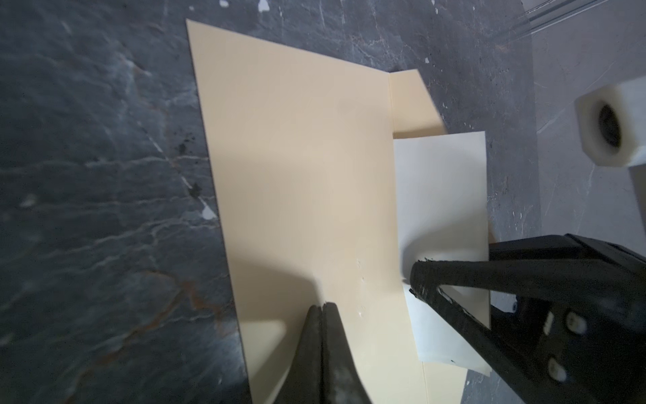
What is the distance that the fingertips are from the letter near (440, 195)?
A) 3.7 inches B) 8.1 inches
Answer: A) 3.7 inches
